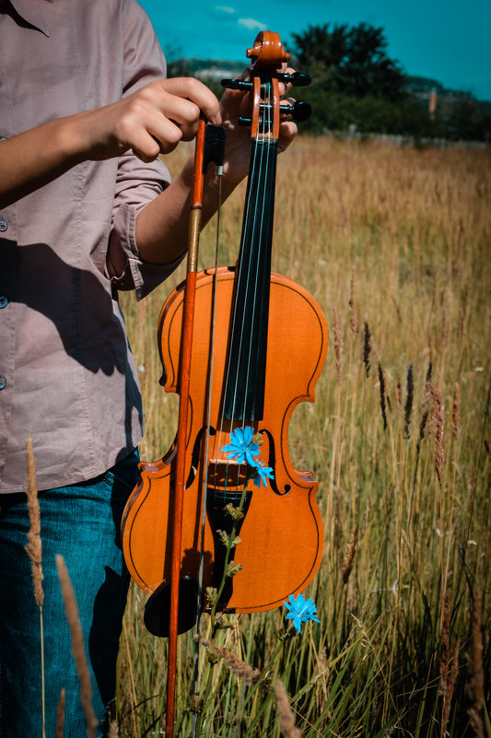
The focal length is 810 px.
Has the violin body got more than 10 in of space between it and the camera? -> yes
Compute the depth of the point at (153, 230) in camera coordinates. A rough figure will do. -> 32 in
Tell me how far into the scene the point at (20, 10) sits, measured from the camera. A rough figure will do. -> 31 in
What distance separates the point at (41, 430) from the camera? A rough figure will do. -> 32 in
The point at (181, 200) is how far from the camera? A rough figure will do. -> 31 in
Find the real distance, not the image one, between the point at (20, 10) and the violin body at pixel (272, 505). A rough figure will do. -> 22 in
